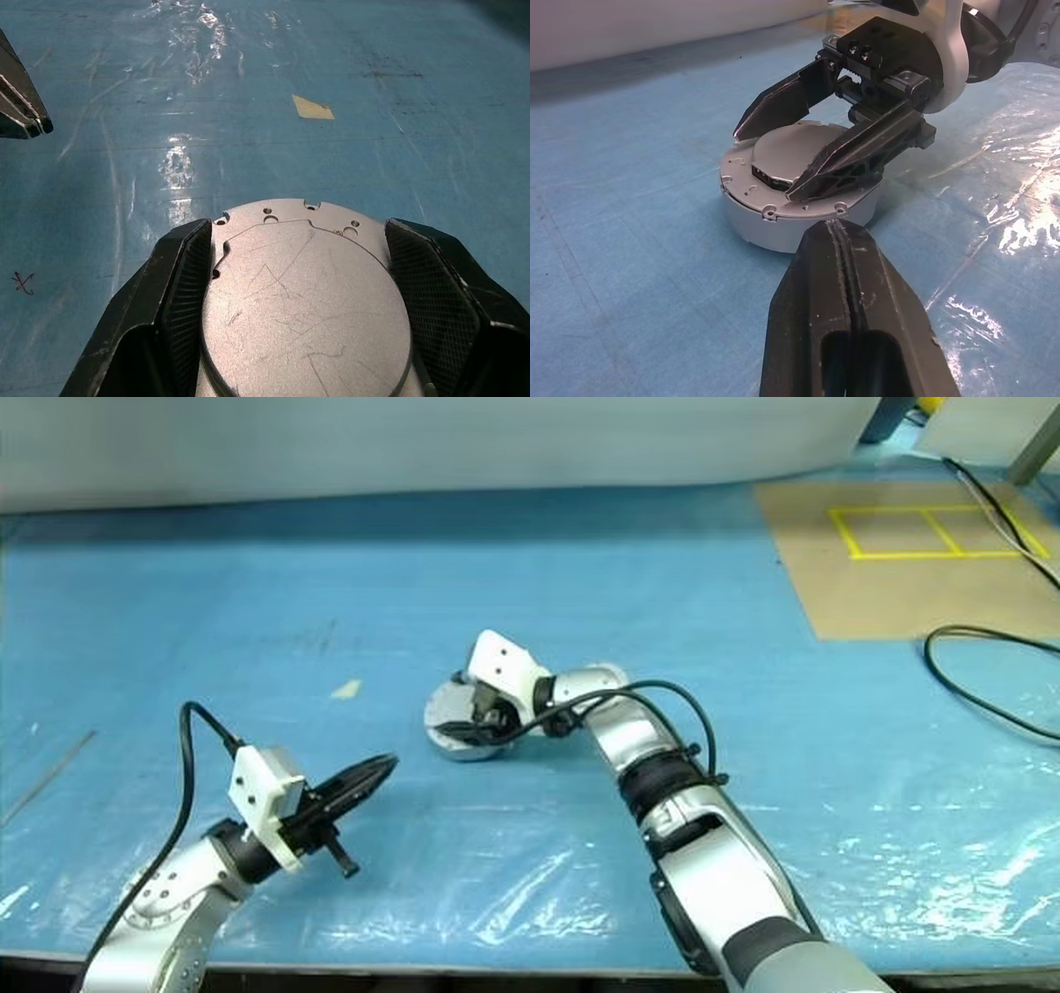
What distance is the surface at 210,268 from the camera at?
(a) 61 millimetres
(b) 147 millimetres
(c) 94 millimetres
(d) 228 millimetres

(c) 94 millimetres

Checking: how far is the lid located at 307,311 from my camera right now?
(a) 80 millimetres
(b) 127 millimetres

(a) 80 millimetres

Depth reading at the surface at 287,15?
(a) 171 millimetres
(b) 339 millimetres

(b) 339 millimetres

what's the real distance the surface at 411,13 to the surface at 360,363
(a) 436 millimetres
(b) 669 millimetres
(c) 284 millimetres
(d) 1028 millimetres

(a) 436 millimetres

